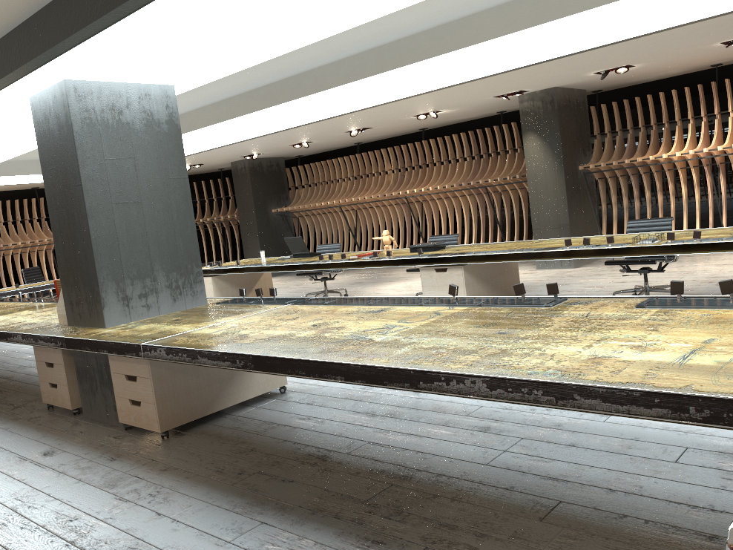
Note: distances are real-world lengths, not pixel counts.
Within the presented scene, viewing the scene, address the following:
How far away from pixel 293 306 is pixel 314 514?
182 centimetres

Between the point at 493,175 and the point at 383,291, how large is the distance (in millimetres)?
3289

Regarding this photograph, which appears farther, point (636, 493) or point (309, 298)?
point (309, 298)

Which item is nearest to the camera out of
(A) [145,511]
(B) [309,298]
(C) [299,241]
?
(A) [145,511]

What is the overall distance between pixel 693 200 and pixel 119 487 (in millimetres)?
16178

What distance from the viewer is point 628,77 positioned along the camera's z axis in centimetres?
992

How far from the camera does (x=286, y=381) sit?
5.22 metres

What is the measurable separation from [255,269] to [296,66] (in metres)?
3.89

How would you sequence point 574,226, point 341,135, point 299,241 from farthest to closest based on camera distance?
point 341,135 > point 574,226 > point 299,241

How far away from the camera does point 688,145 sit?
9754mm

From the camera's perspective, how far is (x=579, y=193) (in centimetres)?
1037

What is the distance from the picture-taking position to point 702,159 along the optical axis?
31.8 feet

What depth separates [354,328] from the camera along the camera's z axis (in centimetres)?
352

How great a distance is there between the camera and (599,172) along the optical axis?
10939 millimetres

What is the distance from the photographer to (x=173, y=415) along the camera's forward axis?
14.7 ft

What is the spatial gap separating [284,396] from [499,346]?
2.76m

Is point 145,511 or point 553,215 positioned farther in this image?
point 553,215

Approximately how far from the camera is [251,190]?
1502 centimetres

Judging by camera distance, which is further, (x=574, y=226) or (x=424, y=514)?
(x=574, y=226)

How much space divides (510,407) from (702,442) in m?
1.16

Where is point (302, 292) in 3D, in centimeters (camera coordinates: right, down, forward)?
(-114, 30, 1168)

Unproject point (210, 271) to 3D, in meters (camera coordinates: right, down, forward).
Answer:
(-2.46, -0.06, 10.37)

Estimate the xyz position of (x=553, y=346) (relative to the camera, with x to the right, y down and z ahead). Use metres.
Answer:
(0.73, 0.28, 2.58)
